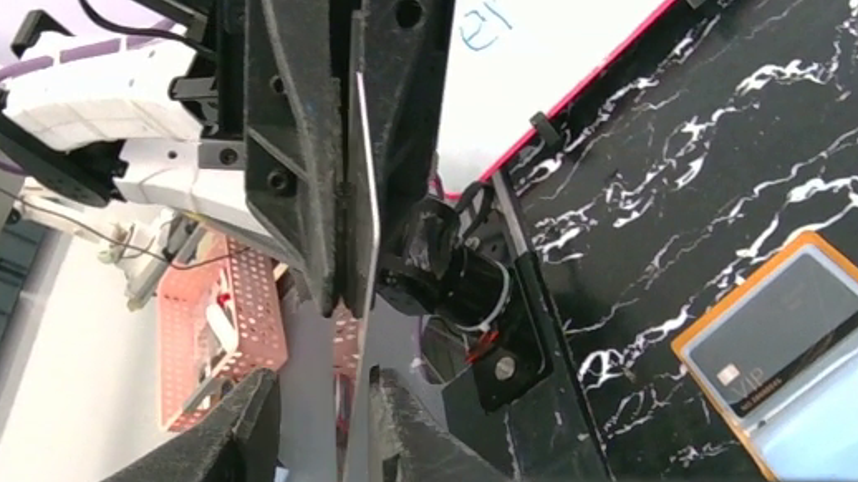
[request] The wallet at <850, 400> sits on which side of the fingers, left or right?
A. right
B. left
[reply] A
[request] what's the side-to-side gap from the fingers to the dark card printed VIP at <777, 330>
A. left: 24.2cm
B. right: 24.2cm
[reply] B
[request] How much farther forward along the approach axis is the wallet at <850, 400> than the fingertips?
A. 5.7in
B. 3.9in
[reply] B
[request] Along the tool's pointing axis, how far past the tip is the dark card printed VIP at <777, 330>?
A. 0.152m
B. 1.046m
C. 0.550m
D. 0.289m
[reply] A
